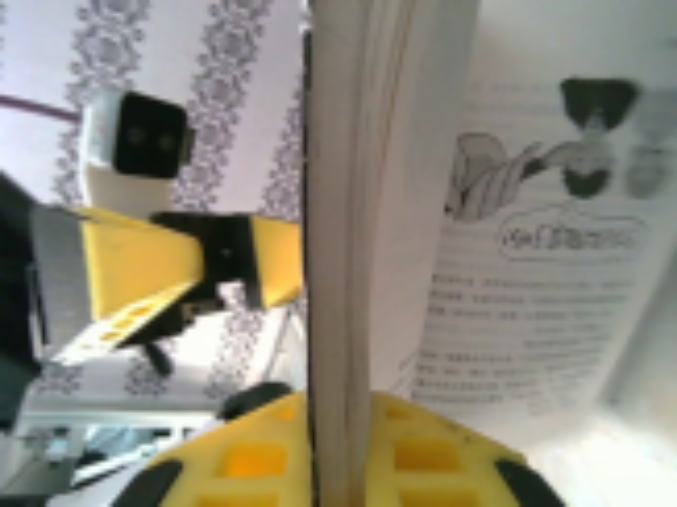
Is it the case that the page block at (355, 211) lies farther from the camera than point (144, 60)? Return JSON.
{"value": false}
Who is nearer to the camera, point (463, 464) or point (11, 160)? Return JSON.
{"value": "point (463, 464)"}
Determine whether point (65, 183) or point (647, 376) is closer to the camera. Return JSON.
{"value": "point (647, 376)"}
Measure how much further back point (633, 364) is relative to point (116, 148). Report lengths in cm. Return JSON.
{"value_cm": 3}
